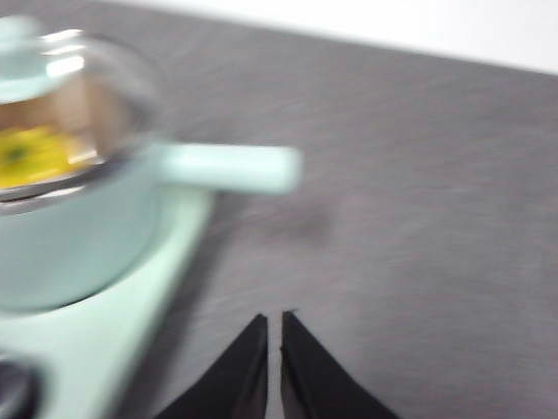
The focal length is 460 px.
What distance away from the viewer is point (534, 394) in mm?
318

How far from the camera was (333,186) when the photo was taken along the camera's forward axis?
0.453 meters

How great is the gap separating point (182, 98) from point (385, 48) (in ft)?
1.010

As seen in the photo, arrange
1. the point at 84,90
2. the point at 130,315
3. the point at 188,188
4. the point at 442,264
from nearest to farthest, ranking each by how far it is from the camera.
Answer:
the point at 130,315 < the point at 84,90 < the point at 188,188 < the point at 442,264

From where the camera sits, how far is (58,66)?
0.840 feet

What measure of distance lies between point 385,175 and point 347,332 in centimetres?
19.1

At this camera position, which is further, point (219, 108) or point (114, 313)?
point (219, 108)

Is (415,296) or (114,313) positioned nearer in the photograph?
(114,313)

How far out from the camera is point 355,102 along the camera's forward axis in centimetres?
56.2

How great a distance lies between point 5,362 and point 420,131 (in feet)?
1.500

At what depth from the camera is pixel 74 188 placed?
223 millimetres

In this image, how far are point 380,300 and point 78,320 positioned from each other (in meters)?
0.219

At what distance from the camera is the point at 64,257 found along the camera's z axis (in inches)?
9.79

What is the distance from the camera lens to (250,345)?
100mm

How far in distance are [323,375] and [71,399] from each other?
0.198 m

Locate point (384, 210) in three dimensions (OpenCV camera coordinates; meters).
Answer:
(0.099, 0.001, 0.434)

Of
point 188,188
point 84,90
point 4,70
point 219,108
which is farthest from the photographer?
point 219,108

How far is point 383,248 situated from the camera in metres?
0.401

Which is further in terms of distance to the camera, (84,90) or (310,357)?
(84,90)

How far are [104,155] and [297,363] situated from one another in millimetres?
182

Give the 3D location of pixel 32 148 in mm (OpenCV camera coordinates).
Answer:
(-157, -39, 292)

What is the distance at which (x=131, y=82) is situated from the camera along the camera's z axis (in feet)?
0.964

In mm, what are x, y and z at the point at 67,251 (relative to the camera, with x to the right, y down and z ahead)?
(-114, 23, 247)
